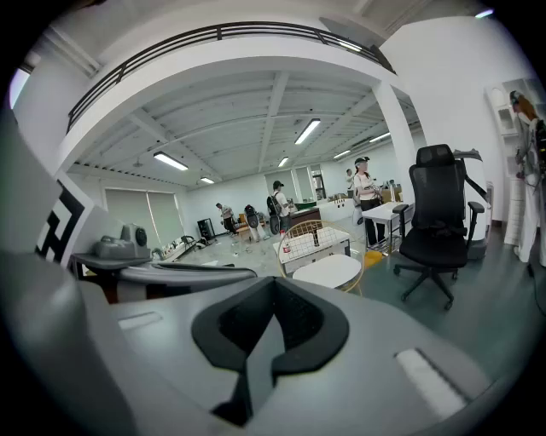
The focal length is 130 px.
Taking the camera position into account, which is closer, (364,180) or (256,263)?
(364,180)

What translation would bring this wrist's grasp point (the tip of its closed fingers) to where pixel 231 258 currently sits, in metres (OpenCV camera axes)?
(-1.112, 1.023, 2.986)

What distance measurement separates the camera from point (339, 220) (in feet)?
12.646

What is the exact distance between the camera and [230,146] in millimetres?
3034

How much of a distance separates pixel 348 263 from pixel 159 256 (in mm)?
4593

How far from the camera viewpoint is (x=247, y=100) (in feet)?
5.161

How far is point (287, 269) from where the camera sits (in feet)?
3.241

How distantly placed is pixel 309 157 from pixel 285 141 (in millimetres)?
1492

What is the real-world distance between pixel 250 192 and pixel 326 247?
169.12 inches

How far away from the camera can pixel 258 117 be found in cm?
207.8

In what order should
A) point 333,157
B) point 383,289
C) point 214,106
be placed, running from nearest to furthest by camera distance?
point 383,289 < point 214,106 < point 333,157

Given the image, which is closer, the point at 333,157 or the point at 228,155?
the point at 228,155

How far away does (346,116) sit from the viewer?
2305mm

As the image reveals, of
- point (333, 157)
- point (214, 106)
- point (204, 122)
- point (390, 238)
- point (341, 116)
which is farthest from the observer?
point (333, 157)

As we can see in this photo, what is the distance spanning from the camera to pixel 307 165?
4.736 meters

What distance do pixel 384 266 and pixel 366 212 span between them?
77.5 cm

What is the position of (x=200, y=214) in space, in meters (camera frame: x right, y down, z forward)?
(-3.068, -0.085, 4.857)

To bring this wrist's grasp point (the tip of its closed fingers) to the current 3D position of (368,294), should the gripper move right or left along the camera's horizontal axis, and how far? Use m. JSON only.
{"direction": "right", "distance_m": 0.795}

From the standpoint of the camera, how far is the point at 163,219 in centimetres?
374.6

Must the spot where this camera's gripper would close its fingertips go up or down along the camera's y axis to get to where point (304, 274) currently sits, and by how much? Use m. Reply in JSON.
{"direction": "down", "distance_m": 0.293}

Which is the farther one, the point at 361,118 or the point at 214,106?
the point at 361,118

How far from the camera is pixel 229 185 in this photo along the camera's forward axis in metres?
4.818

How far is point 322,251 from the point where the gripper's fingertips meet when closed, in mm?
1035

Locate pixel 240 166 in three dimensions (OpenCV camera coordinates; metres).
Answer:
(-1.382, -1.944, 4.738)

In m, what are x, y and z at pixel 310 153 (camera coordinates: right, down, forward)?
(1.364, -2.424, 4.603)

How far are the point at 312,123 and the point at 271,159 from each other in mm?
2719

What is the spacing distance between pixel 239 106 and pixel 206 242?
15.477 ft
